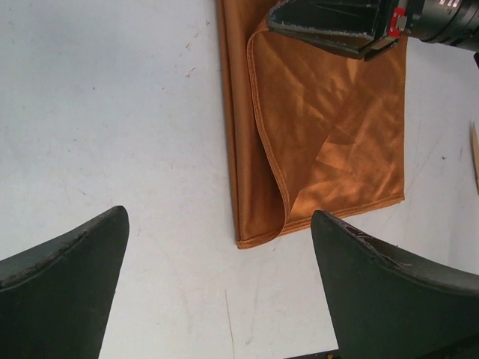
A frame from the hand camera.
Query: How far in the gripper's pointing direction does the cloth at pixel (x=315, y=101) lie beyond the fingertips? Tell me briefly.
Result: 17.8 cm ahead.
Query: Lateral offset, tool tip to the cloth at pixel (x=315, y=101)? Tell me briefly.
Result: I'd say 9.5 cm right.
